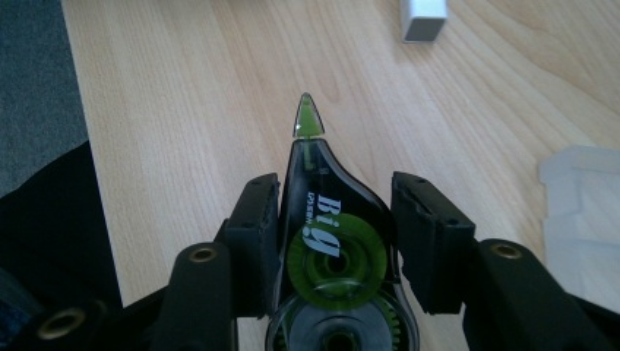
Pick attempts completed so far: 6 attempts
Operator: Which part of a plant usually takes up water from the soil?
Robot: The roots usually take up water from the soil.
Operator: Length of the straight line joining the point at (x=48, y=275) and the green inner wheel at (x=332, y=242), in cm? Write numbers in words.
Robot: twenty-two centimetres
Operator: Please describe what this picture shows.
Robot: A black two-fingered gripper is around a dark correction-tape-style dispenser with green parts, above a pale wooden table.
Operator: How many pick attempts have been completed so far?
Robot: So far, 6 attempts have been completed.
Operator: How far apart, point to point, are the pale wooden table at (x=183, y=94) and the point at (x=354, y=278), in cm? Write numbers in words.
Robot: fourteen centimetres
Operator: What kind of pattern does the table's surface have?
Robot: Pale wood grain
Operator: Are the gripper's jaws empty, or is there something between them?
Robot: There is an object between the jaws.
